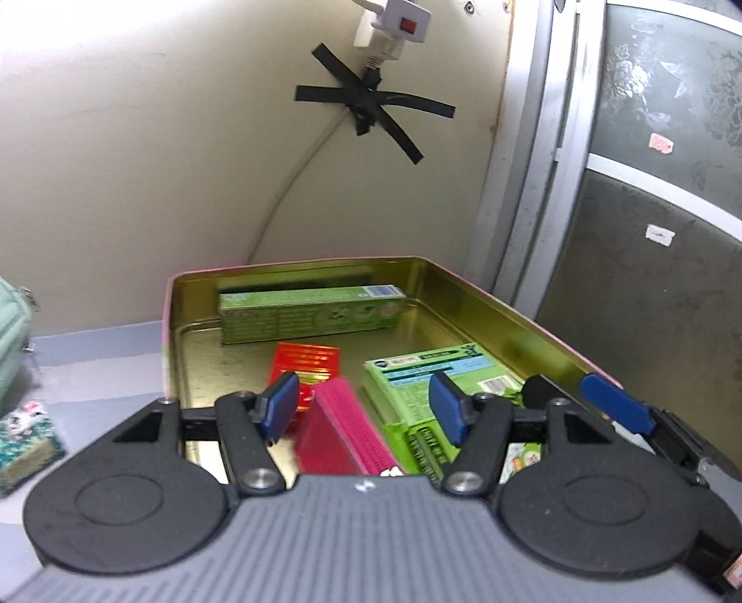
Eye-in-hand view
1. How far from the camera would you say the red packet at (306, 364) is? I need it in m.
0.271 m
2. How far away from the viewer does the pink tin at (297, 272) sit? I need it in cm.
35.5 cm
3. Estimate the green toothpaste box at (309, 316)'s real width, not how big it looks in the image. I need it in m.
0.049 m
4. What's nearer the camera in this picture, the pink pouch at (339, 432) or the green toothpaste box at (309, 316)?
the pink pouch
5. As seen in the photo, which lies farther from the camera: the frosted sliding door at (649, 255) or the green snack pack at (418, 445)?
the frosted sliding door
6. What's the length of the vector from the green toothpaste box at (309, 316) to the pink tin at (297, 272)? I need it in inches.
2.0 in
